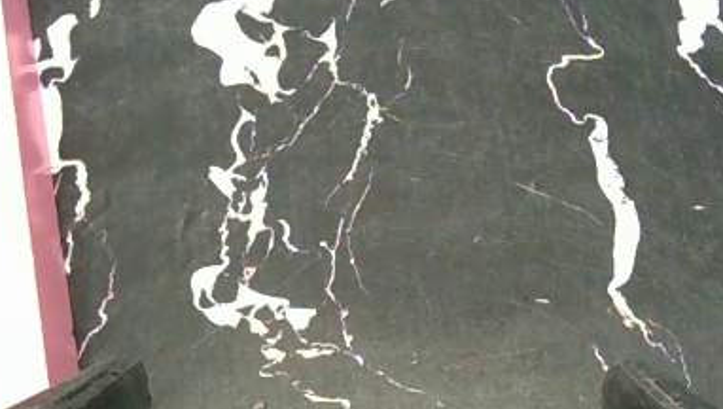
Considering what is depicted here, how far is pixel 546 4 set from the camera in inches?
9.13

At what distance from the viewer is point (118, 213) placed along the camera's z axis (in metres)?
0.210

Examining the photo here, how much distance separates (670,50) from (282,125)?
0.106 metres

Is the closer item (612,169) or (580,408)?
(580,408)

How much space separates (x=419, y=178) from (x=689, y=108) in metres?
0.073

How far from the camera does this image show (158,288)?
198mm

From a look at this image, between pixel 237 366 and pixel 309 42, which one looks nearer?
pixel 237 366

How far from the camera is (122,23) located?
0.789ft

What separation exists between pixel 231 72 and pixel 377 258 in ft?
0.227

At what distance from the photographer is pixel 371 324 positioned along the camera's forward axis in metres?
0.189

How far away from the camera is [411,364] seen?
0.184 meters

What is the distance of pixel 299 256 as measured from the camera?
19.9 cm

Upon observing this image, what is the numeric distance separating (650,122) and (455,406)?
9.1cm

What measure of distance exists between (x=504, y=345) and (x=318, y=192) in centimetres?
6.0

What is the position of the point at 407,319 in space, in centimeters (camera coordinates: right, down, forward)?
(1.1, 2.7, 18.9)

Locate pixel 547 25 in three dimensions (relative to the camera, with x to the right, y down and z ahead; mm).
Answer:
(52, -49, 228)

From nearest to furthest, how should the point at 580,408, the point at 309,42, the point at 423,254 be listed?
the point at 580,408 → the point at 423,254 → the point at 309,42

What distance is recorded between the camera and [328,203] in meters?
0.206

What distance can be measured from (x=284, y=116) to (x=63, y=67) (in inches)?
2.56

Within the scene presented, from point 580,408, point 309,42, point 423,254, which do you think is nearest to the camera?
point 580,408

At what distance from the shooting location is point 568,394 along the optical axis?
0.177 metres

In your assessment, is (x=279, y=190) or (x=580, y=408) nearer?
(x=580, y=408)

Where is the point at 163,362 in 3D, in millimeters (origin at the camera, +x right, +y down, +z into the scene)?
(-45, 36, 189)
